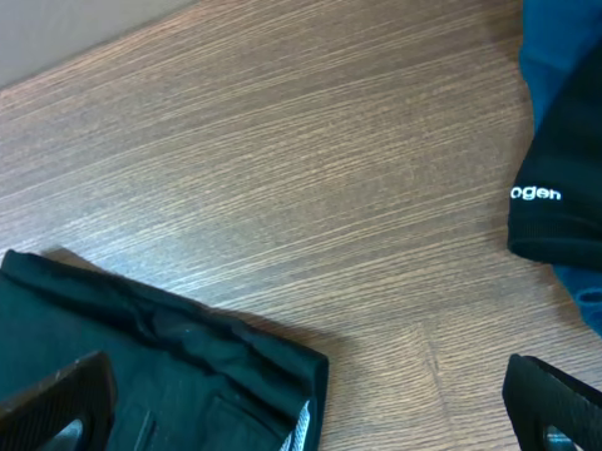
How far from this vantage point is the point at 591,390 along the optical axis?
0.071 m

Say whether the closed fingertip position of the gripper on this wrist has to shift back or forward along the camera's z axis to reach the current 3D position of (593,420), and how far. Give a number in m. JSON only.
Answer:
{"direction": "back", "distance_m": 0.030}

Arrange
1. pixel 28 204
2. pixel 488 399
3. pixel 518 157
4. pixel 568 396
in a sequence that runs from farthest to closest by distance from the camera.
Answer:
pixel 28 204, pixel 518 157, pixel 488 399, pixel 568 396

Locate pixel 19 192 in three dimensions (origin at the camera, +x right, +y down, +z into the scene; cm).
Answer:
(-22.2, -2.6, 32.9)

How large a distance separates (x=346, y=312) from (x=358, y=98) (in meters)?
0.146

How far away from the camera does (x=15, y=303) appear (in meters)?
0.296

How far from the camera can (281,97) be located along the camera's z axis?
29.4 cm

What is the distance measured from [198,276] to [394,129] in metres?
0.166

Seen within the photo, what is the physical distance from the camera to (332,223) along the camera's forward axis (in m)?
0.268

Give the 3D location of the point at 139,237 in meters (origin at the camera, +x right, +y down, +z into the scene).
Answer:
(-0.115, 0.009, 0.297)

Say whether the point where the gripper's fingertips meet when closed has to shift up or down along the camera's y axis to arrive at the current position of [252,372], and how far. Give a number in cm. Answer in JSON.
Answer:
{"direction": "down", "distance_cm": 5.7}

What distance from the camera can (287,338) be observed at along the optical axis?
26.0 centimetres

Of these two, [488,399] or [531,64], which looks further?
[531,64]

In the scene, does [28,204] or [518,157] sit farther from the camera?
[28,204]

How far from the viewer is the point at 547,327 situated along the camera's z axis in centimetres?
22.8

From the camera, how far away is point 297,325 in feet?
0.854

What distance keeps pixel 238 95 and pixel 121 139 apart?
0.098 meters

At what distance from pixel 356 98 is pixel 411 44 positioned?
0.054m

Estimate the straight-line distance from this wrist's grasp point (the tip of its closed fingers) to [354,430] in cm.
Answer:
17.3

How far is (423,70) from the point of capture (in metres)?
0.274

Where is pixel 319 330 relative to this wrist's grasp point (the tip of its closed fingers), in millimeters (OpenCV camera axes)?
(8, 32, 162)

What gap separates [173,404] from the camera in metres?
0.267

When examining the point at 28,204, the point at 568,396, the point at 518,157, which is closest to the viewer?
the point at 568,396

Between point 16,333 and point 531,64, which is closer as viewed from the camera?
point 531,64

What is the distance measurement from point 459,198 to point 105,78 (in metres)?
0.287

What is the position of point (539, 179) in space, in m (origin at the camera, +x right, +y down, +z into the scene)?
(0.140, -0.027, 0.231)

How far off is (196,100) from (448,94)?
0.597ft
